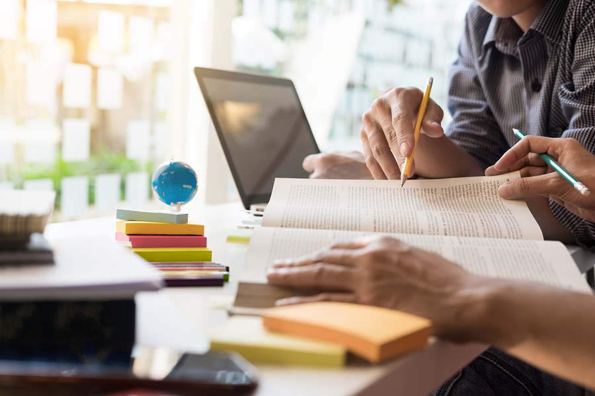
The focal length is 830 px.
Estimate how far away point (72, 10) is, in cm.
142.9
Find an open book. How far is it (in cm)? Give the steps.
Pixel: (408, 220)
Endpoints: (254, 230), (566, 249)
Size in the image = √((566 − 254)² + (249 − 230)²) = 313 px
Physical size ≈ 28.3 cm
Distance = focal length × physical size ÷ size in the image = 830 × 28.3 ÷ 313 = 75.0 cm
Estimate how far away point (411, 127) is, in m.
0.868
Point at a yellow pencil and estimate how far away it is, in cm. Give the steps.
Pixel: (416, 131)
Endpoints: (402, 185), (431, 77)
Size in the image = √((431 − 402)² + (185 − 77)²) = 112 px
Physical size ≈ 11.5 cm
Distance = focal length × physical size ÷ size in the image = 830 × 11.5 ÷ 112 = 85.2 cm
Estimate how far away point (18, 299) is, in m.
0.542
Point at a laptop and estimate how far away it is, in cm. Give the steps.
Pixel: (258, 129)
Endpoints: (230, 71), (279, 177)
Size in the image = √((279 − 230)² + (177 − 71)²) = 117 px
Physical size ≈ 15.5 cm
Distance = focal length × physical size ÷ size in the image = 830 × 15.5 ÷ 117 = 110.0 cm
